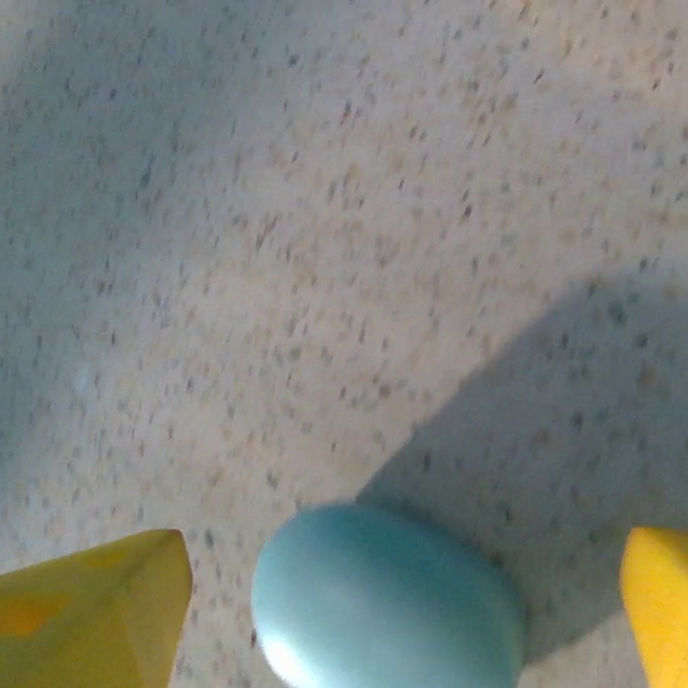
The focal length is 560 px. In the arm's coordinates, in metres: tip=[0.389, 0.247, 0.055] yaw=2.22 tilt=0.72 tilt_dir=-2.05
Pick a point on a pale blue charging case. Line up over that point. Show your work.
Pale blue charging case: pixel (387, 604)
Where the gripper would land: (468, 526)
Error right in the picture ≈ -0.010 m
Error up in the picture ≈ -0.012 m
Picture right, in the arm's axes = (cos(yaw), sin(yaw)) = (cos(2.22), sin(2.22)) = (-0.605, 0.797)
Picture up, in the arm's axes = (-sin(yaw), cos(yaw)) = (-0.797, -0.605)
Move = error right × picture right + error up × picture up = -0.010 × (-0.605, 0.797) + (-0.012) × (-0.797, -0.605) = (0.016, -0.001) m
Target = tip + move = (0.389, 0.247) + (0.016, -0.001) = (0.405, 0.246) m
Distance to move = √(0.016² + (-0.001)²) = 0.016 m
Lined up to begin with (within 0.02 m)? 0.016 < 0.02, so yes
